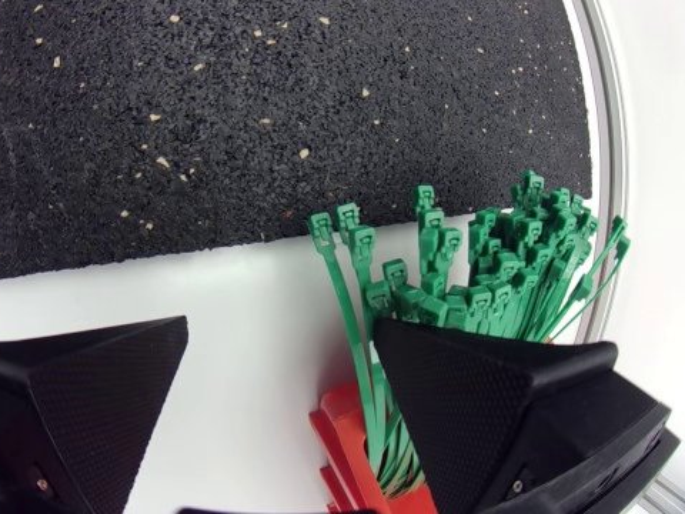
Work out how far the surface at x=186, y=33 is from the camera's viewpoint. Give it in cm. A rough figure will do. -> 11
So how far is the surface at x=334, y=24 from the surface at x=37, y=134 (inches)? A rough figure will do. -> 6
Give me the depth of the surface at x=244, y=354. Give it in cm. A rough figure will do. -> 17
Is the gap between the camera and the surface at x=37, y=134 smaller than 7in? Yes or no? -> yes
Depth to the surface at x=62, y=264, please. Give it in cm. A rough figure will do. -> 11
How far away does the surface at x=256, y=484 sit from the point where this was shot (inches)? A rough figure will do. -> 8
